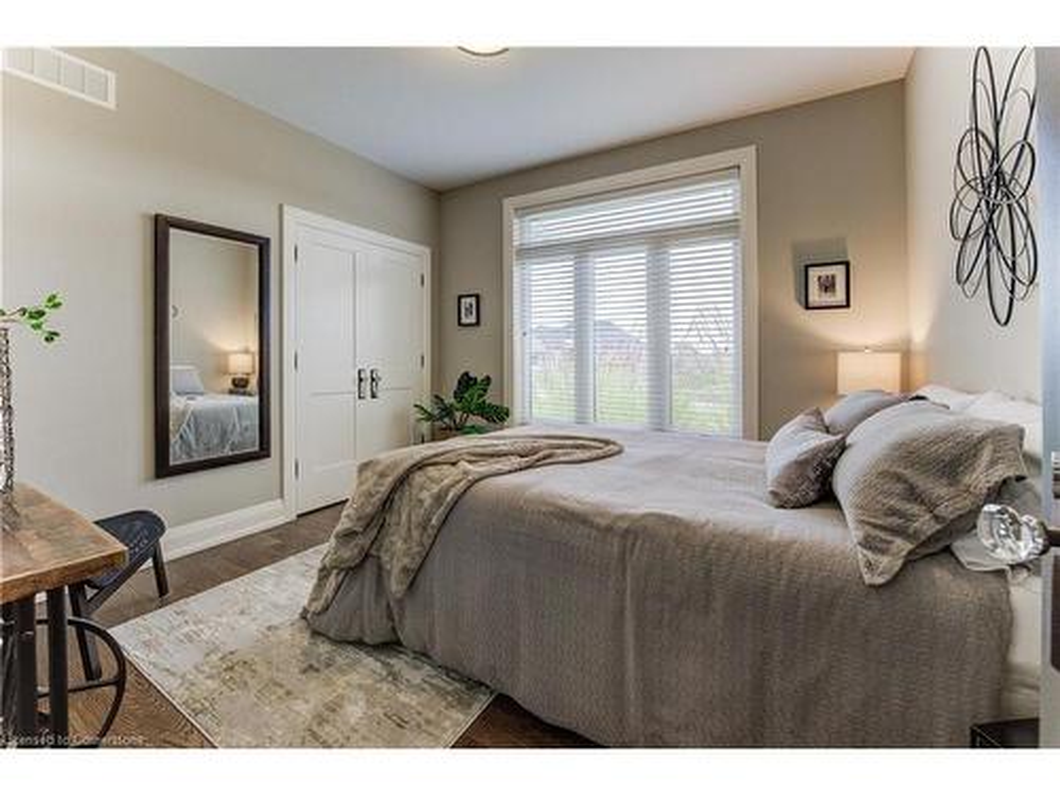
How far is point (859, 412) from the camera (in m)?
1.884
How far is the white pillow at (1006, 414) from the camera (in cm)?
128.0
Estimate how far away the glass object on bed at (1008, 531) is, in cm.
49.6
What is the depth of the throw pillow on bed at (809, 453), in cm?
142.0
